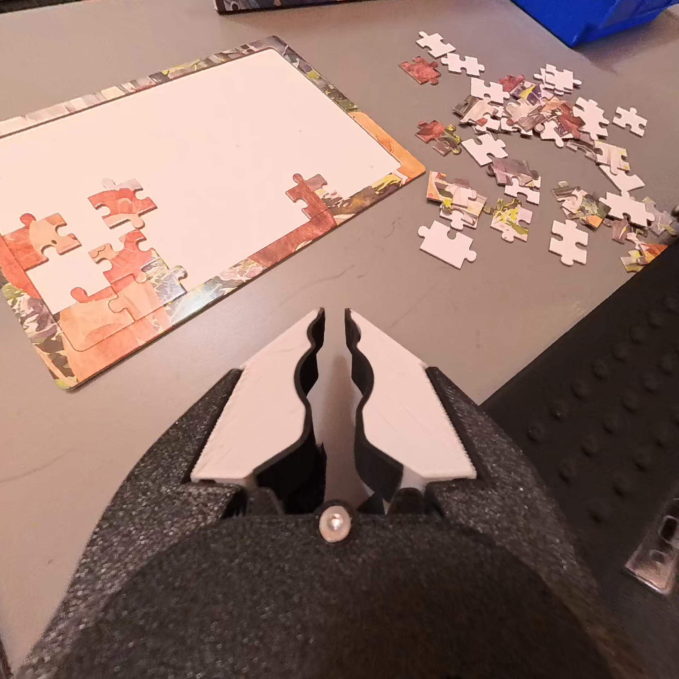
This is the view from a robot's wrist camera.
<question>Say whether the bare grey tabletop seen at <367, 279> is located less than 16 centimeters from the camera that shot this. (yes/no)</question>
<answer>No</answer>
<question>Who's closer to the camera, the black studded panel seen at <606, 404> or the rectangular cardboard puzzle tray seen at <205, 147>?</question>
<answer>The black studded panel</answer>
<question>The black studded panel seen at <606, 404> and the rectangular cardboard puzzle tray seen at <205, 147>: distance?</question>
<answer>33.3 centimeters</answer>
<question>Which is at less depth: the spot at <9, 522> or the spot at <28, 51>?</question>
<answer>The spot at <9, 522></answer>
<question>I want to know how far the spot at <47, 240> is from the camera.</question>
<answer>18.5 centimeters</answer>
